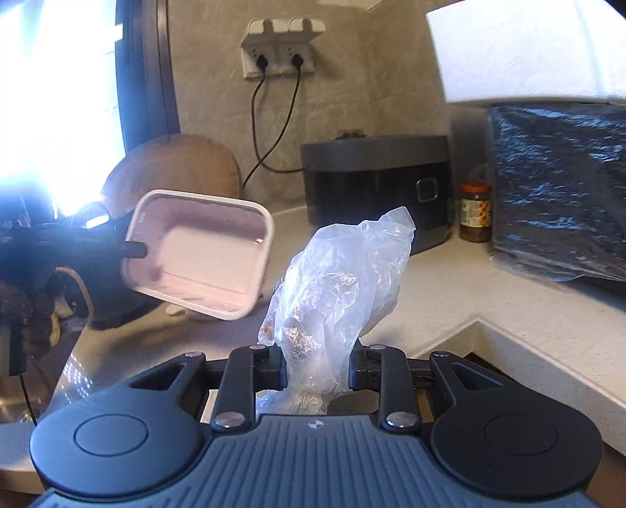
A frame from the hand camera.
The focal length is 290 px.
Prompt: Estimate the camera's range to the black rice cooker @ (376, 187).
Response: 466 millimeters.

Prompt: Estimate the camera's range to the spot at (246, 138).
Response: 685 millimeters.

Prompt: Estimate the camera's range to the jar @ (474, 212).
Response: 503 millimeters.

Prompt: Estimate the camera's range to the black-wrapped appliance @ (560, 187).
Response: 274 millimeters.

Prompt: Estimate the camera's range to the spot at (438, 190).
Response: 482 millimeters.

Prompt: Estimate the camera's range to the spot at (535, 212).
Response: 327 millimeters.

